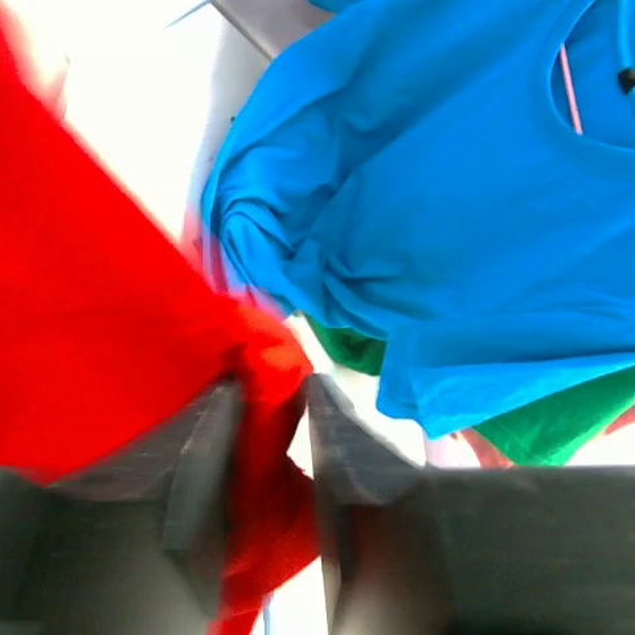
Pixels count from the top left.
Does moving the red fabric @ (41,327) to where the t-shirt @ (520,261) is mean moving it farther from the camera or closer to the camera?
farther
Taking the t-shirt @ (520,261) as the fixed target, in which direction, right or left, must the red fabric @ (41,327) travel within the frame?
right
